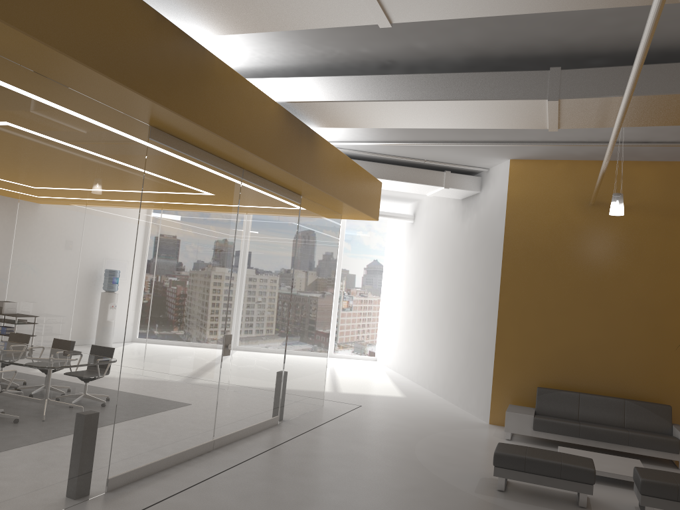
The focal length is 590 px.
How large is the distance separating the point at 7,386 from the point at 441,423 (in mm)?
6941

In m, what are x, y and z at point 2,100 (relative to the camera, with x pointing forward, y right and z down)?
(3.95, -2.26, -1.03)

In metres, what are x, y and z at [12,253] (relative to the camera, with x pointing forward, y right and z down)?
(4.10, -2.28, -0.01)

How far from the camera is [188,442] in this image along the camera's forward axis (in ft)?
20.7

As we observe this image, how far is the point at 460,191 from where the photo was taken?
448 inches

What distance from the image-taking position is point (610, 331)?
368 inches

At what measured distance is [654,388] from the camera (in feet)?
29.7

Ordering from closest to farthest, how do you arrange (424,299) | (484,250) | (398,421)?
(398,421)
(484,250)
(424,299)

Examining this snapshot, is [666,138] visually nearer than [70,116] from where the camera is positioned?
No

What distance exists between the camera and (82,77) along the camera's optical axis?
4204 mm

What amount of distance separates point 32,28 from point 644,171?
29.2 ft

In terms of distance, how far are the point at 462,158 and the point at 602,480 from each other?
5.60 metres

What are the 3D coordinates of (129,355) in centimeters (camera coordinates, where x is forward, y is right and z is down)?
(533, -190, 91)

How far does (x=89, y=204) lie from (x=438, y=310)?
30.4 ft

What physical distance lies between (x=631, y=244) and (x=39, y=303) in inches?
335

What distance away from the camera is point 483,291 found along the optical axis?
34.8 ft

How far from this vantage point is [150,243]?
5.49m

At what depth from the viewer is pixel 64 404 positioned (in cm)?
463

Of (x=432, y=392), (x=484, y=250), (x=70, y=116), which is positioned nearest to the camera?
(x=70, y=116)

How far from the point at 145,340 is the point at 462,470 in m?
3.95

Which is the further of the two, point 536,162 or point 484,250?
point 484,250

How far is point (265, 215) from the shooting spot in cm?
760

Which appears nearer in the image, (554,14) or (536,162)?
(554,14)
